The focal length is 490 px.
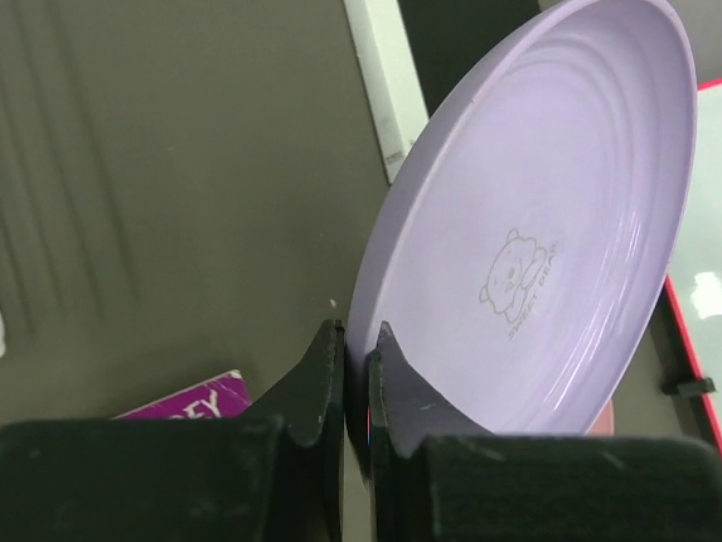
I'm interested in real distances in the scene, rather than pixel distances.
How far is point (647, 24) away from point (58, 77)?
0.336m

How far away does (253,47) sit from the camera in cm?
38.2

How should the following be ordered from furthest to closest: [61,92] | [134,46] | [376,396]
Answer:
1. [134,46]
2. [61,92]
3. [376,396]

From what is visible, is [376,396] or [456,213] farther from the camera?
[456,213]

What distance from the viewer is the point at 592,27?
5.85 inches

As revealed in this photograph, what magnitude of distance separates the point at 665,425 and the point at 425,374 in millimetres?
416

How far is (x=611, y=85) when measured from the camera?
0.176 m

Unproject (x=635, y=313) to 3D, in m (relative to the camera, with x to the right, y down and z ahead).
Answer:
(0.134, 0.021, 0.240)

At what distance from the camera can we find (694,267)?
47.4 cm

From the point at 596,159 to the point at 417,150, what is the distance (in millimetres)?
120

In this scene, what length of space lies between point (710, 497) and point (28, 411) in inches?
12.75

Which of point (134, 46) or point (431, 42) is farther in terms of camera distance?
point (431, 42)

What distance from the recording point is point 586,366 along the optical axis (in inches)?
9.49

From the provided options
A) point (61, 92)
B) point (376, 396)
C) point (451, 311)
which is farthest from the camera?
point (61, 92)

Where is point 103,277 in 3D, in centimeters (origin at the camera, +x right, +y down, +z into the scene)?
(-16.0, 0.4, 30.2)

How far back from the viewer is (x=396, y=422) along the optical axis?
0.076 meters

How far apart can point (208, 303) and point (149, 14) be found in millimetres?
217

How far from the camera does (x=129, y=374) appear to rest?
0.296m

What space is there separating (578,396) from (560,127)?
133 millimetres

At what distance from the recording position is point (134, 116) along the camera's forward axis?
0.332 m

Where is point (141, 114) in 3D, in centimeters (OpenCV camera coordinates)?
(-15.1, -10.8, 33.5)

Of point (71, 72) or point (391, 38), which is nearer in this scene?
point (71, 72)

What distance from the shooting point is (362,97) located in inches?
16.28
